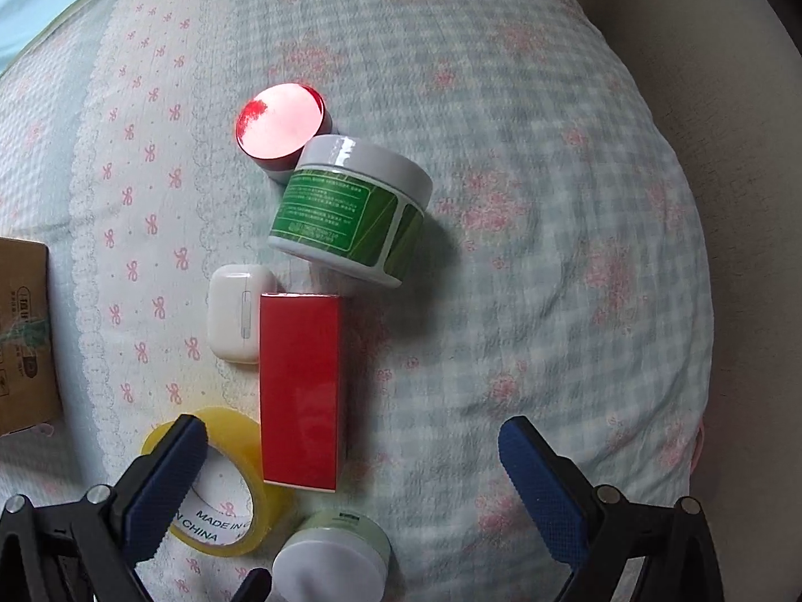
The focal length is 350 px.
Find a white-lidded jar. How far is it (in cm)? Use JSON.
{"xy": [351, 213], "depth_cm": 13.5}
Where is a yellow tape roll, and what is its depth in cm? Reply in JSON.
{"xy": [229, 509], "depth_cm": 21.6}
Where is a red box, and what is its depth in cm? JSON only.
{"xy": [300, 382], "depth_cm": 16.7}
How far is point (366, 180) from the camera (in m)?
0.133
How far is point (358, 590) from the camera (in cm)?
15.9
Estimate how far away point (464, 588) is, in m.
0.182
